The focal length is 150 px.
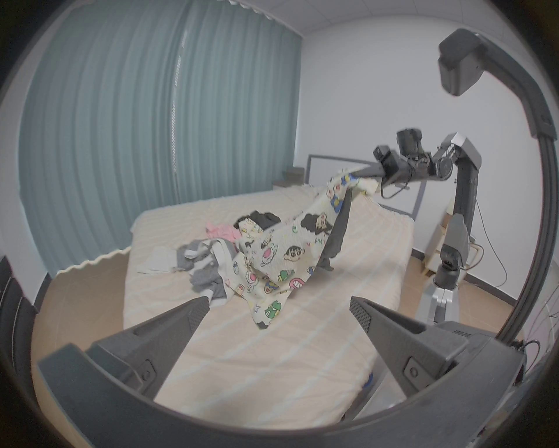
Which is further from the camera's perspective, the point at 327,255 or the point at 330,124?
the point at 330,124

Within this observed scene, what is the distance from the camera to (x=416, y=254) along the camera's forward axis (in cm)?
134.9

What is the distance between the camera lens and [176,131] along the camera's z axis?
1.09 m

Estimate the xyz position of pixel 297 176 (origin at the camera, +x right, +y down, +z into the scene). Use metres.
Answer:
(0.275, -0.697, 2.144)

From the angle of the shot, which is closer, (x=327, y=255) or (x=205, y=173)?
(x=327, y=255)

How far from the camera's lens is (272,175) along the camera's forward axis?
2.13 m

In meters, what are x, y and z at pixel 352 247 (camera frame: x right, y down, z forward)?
(0.361, 0.114, 0.690)

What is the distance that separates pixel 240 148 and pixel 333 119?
3.977ft

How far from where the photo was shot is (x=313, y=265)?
341 millimetres

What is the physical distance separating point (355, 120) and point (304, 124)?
0.78m

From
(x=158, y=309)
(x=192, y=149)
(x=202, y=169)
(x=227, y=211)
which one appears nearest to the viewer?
(x=158, y=309)

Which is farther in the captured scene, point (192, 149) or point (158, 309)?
point (192, 149)

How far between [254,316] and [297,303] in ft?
0.42

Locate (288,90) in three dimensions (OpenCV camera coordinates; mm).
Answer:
(133, -1873, 1691)

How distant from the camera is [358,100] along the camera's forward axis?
51.04 inches

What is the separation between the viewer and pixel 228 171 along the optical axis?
1635mm

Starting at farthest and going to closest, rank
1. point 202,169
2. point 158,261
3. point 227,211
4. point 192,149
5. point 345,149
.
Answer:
point 345,149 → point 202,169 → point 192,149 → point 227,211 → point 158,261

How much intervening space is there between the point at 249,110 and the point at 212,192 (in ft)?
3.44

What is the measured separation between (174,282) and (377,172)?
642 millimetres

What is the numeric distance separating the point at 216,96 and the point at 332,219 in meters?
1.75

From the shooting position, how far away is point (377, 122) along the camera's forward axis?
49.01 inches

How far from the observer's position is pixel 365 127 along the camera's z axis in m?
1.35

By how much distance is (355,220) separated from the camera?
1.00 m
